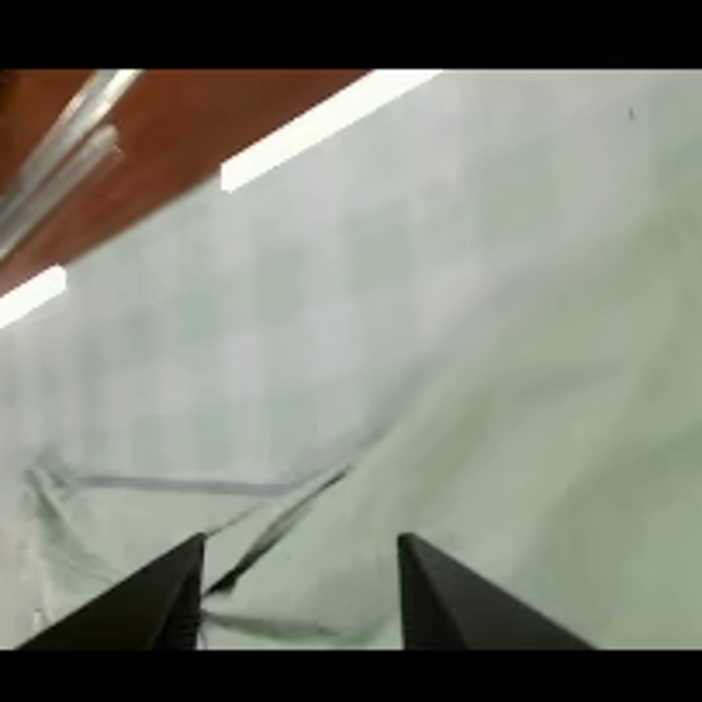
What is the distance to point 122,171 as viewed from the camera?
1.903ft

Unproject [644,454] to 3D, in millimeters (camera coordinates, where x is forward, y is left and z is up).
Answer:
(302, -109, -39)

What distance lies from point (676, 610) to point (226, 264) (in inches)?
12.34

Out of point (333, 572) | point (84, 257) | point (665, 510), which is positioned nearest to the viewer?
point (665, 510)

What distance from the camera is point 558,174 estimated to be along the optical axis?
331 millimetres

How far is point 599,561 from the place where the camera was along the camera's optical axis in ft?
1.030

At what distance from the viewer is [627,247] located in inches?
12.21

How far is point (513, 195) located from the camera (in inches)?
13.62

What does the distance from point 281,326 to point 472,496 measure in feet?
0.508

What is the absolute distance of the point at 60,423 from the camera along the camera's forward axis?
0.649 m

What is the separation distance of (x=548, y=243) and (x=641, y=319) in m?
0.051

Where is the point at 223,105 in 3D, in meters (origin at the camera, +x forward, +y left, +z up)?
(0.499, 0.080, 0.152)

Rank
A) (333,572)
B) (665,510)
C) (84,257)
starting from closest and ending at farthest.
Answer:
(665,510)
(333,572)
(84,257)

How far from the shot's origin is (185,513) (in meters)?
0.518

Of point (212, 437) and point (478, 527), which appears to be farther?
point (212, 437)

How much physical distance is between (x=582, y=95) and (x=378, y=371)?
6.00 inches

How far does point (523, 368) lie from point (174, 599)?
21.9cm

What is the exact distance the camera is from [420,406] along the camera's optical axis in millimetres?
379

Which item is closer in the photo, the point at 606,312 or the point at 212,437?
the point at 606,312

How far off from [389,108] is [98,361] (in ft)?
1.053

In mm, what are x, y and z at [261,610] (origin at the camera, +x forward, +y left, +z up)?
(459, 53, -154)

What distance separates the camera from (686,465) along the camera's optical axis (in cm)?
29.2
